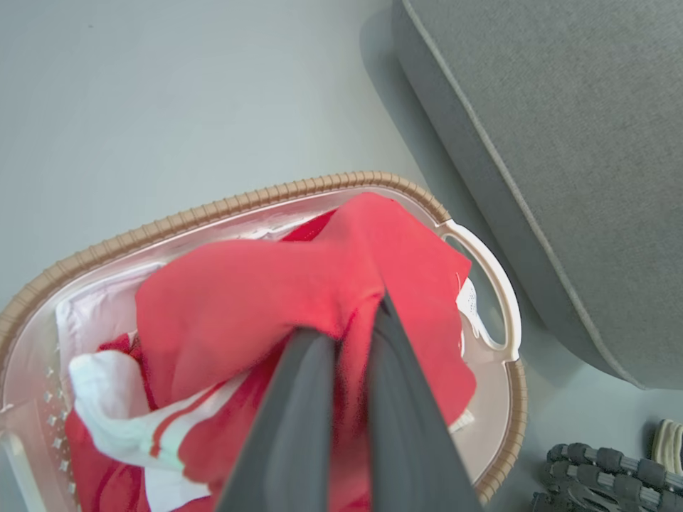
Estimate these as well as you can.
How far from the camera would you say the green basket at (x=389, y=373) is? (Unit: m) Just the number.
green basket not visible
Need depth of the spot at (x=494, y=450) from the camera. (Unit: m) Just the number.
0.246
